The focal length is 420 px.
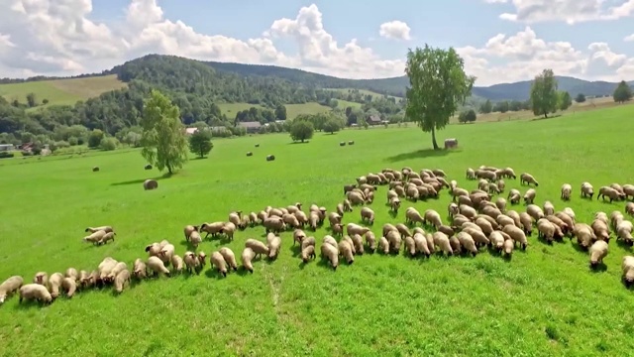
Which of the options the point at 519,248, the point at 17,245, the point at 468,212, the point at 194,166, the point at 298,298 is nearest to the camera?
the point at 298,298

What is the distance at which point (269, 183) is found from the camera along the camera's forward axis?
38.9m

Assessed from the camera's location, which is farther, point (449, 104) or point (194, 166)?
point (194, 166)

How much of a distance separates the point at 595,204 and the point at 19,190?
2549 inches

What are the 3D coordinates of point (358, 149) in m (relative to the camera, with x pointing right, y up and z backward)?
(6.88, 4.89, -69.50)

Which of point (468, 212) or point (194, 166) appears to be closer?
point (468, 212)

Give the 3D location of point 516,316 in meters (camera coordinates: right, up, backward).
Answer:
(6.61, -4.58, -13.75)

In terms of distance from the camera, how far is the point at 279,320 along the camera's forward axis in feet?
47.9

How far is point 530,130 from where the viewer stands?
218 feet

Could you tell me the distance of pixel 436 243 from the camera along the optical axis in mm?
19141

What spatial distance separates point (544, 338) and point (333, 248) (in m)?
8.89

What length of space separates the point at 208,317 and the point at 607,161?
36361 mm

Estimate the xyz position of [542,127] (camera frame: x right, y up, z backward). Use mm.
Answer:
(37416, 8470, -68938)

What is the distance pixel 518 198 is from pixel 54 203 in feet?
146

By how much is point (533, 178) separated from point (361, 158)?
2507 cm

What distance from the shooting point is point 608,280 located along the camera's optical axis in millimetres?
15656

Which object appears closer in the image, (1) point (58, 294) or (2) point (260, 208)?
(1) point (58, 294)

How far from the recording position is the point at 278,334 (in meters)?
13.8

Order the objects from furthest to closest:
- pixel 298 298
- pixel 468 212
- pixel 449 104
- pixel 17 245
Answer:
pixel 449 104 > pixel 17 245 > pixel 468 212 > pixel 298 298

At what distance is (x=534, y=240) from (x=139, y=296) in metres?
17.9

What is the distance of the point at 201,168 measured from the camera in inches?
2603

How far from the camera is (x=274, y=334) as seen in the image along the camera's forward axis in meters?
13.8

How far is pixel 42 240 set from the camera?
92.4 feet
